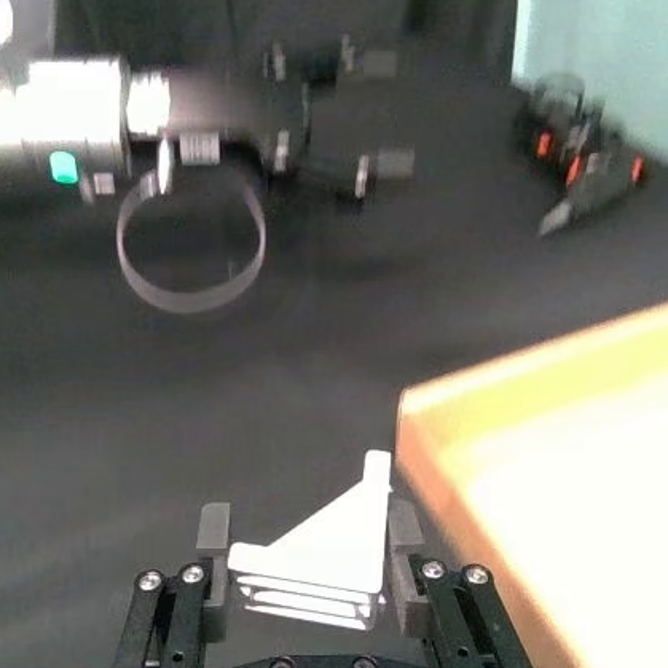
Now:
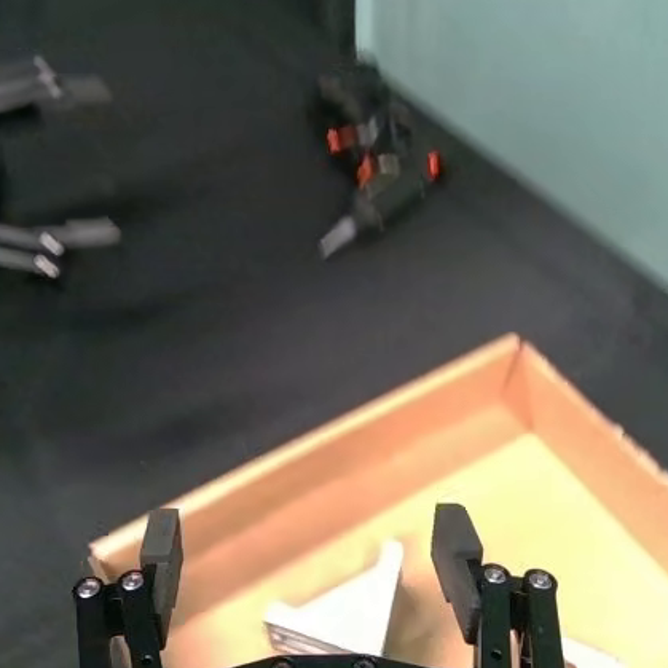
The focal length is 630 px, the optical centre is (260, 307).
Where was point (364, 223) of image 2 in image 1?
[578, 209]
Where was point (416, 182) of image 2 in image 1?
[622, 180]
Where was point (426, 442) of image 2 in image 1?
[661, 376]
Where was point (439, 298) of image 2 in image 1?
[654, 272]
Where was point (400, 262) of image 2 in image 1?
[612, 244]
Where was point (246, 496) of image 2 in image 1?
[516, 387]
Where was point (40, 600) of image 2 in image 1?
[330, 463]
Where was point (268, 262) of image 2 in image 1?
[488, 238]
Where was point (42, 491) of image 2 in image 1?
[317, 388]
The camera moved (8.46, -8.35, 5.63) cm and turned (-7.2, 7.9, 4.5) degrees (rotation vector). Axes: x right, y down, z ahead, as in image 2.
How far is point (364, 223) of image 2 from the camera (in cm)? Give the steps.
In image 1: (578, 209)
Lens distortion: small
Without the rotation = (578, 209) rotated by (7.2, -7.9, -4.5) degrees = (472, 113)
Shift in y = 113 − 223 = -110 px
Pixels from centre = 113 − 307 = -194 px
Depth = (focal length × move down − pixels from centre × move ahead) ÷ shift = (630 × (-8.35) − (-194) × 5.63) ÷ (-110) = (-5260.5 − (-1092.22)) ÷ (-110) = -4168.28 ÷ (-110) = 37.9 cm
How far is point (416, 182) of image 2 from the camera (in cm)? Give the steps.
In image 1: (622, 180)
Lens distortion: small
Without the rotation = (622, 180) rotated by (7.2, -7.9, -4.5) degrees = (511, 82)
Shift in y = 82 − 182 = -100 px
Pixels from centre = 82 − 307 = -225 px
Depth = (focal length × move down − pixels from centre × move ahead) ÷ shift = (630 × (-8.35) − (-225) × 5.63) ÷ (-100) = (-5260.5 − (-1266.75)) ÷ (-100) = -3993.75 ÷ (-100) = 39.9 cm
